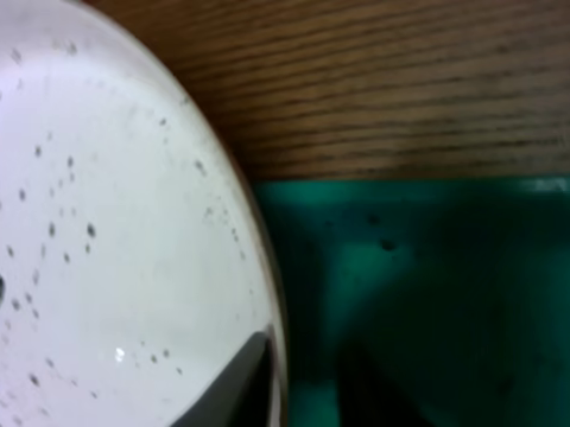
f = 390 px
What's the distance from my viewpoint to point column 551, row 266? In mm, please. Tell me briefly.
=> About 83 mm from the camera.
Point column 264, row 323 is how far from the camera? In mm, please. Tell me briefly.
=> About 103 mm.
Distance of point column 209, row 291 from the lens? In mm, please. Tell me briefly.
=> The depth is 108 mm.
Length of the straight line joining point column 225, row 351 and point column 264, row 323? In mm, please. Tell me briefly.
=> About 16 mm, straight-line.
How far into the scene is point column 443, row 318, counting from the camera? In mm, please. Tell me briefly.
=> It's 93 mm away.
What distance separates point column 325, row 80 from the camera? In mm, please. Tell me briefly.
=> 111 mm, roughly.
